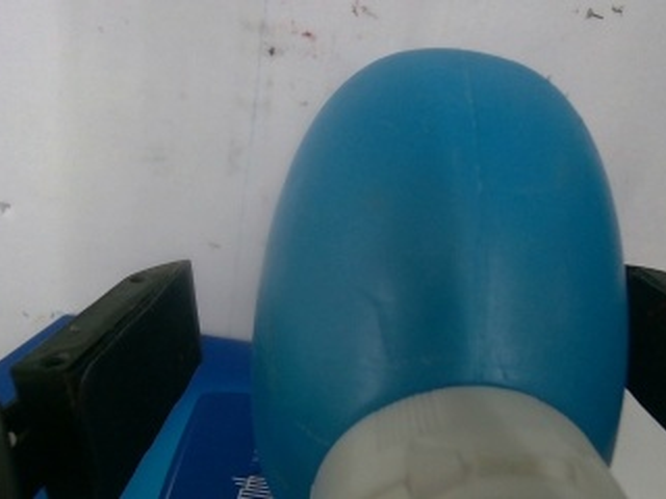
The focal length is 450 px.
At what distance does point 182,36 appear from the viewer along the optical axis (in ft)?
0.636

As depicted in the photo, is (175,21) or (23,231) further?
(23,231)

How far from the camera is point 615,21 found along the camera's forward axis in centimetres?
18.9

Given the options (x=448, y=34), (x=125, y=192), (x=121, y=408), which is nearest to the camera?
(x=121, y=408)

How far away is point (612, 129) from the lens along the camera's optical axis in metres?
0.205

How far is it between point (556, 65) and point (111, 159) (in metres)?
0.206

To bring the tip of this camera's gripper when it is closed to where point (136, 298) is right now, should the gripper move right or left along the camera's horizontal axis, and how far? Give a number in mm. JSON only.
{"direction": "left", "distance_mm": 50}

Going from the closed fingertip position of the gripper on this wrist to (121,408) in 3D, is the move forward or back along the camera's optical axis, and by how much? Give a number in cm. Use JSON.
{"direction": "back", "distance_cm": 4.1}

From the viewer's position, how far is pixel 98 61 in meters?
0.197

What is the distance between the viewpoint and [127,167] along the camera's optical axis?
213mm

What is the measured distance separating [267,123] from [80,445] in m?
0.165

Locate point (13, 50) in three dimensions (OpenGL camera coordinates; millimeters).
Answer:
(-134, 84, -196)

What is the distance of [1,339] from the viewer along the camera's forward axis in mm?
245

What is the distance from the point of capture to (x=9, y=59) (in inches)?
7.79

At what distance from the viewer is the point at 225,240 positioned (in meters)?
0.225

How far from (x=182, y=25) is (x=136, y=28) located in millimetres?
19

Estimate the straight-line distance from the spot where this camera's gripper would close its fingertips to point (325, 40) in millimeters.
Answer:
127

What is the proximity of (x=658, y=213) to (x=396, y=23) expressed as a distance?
6.37 inches

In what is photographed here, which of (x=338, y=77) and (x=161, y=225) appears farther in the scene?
(x=161, y=225)

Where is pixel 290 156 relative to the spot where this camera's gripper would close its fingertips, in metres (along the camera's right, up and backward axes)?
(-0.035, 0.050, -0.097)

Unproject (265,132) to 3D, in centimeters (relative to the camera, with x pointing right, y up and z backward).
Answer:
(-3.0, 5.3, -20.7)

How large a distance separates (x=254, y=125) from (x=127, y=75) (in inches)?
2.25

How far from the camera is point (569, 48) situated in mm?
192

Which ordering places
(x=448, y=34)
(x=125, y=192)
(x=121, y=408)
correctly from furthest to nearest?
1. (x=125, y=192)
2. (x=448, y=34)
3. (x=121, y=408)

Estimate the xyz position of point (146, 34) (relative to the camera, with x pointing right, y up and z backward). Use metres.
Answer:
(-0.078, 0.091, -0.194)

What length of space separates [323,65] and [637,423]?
277mm

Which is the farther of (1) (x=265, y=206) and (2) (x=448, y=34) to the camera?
(1) (x=265, y=206)
